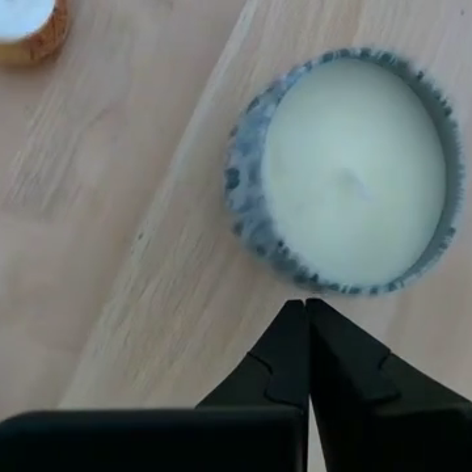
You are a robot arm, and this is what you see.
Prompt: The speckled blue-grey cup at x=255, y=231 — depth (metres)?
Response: approx. 0.100 m

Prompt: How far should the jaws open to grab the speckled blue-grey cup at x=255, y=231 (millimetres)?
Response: approx. 62 mm

